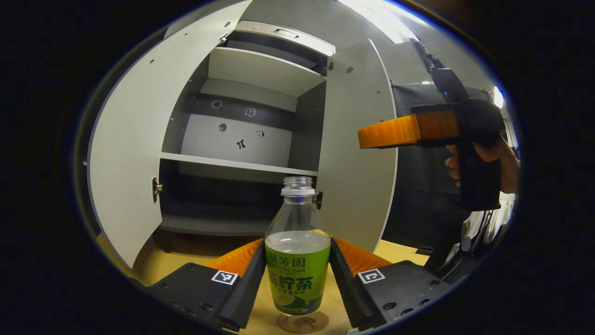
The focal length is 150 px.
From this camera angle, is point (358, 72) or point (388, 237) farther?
point (388, 237)

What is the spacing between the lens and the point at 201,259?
0.983ft

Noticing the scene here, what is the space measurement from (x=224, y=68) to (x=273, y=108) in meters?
0.340

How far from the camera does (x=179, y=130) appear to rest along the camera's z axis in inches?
16.03

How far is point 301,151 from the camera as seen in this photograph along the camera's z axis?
0.633 meters

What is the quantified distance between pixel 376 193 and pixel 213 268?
12.72 inches

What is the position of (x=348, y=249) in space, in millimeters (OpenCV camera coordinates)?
(45, 80, 108)

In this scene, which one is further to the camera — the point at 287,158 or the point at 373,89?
the point at 287,158

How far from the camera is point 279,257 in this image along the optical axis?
0.103 m

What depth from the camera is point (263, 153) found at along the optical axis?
678mm

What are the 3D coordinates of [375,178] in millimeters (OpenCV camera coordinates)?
(175, 24, 300)

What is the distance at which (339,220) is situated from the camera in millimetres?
375

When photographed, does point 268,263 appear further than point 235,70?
No

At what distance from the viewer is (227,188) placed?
59.9 cm

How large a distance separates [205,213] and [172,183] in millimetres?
201

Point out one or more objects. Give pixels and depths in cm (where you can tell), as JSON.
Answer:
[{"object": "bottle", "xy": [297, 260], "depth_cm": 9.9}, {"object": "cabinet", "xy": [241, 139], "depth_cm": 62.1}, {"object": "round coaster", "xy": [302, 322]}, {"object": "wooden worktop", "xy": [158, 265]}]

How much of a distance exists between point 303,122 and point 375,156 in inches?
16.86

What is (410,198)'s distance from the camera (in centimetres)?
83.5
